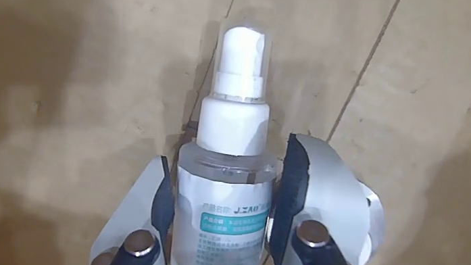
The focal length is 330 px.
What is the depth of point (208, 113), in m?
0.109
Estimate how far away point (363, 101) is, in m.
0.133
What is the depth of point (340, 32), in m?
0.125
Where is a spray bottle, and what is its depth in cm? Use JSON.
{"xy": [228, 170], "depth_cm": 10.8}
